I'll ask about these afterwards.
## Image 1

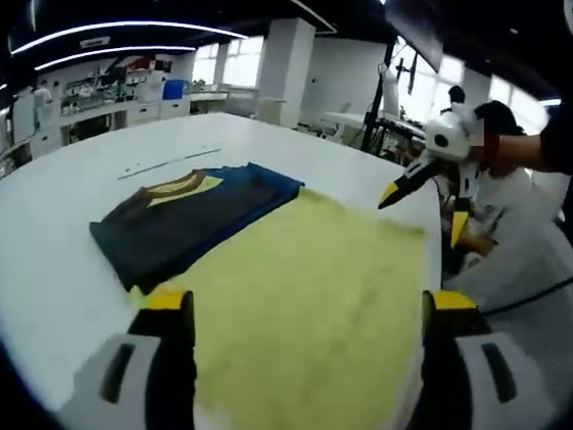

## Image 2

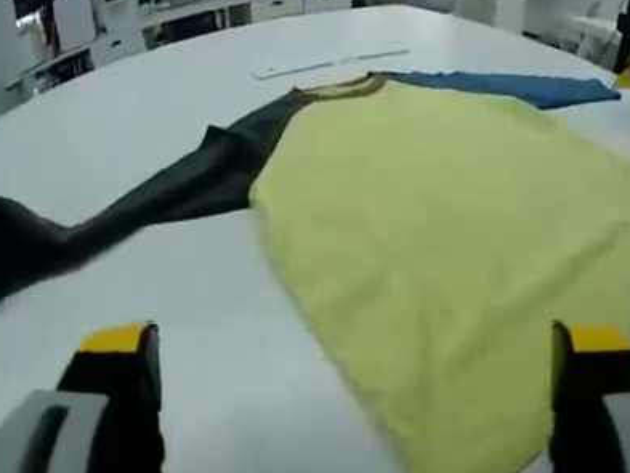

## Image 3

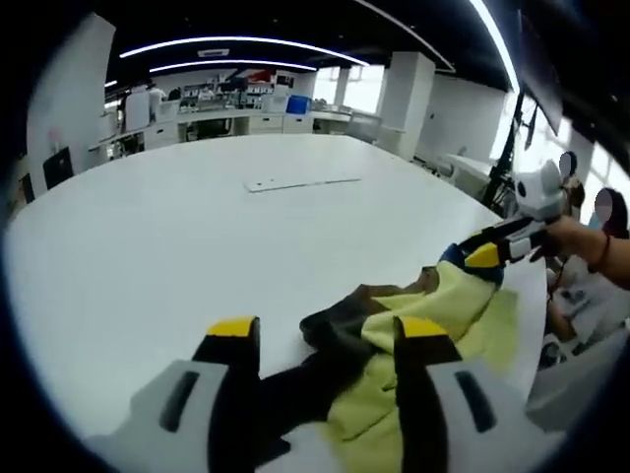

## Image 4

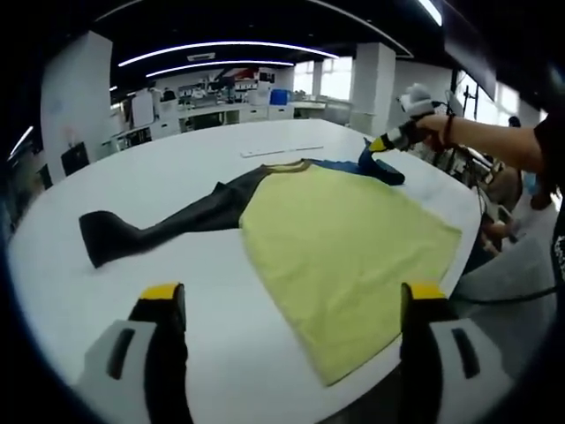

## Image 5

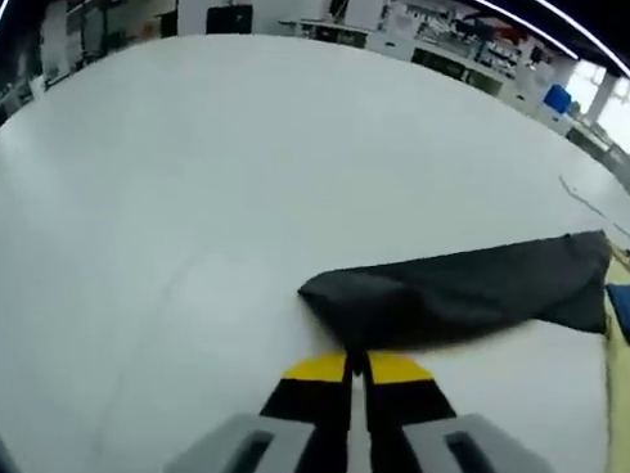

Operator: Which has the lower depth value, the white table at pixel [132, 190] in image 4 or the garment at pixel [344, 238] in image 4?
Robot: When the white table at pixel [132, 190] in image 4 and the garment at pixel [344, 238] in image 4 are compared by distance to the camera, the closer is the garment.
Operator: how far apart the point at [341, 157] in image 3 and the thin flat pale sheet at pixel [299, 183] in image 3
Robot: The point at [341, 157] in image 3 and the thin flat pale sheet at pixel [299, 183] in image 3 sit about 32.0 cm from each other.
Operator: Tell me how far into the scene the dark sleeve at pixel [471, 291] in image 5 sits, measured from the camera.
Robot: The estimated depth of the dark sleeve at pixel [471, 291] in image 5 from the camera is 16.4 cm.
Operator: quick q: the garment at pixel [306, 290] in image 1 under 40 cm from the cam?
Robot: Yep
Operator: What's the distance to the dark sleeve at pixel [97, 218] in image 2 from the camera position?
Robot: The dark sleeve at pixel [97, 218] in image 2 has a depth from the camera of 25.0 cm.
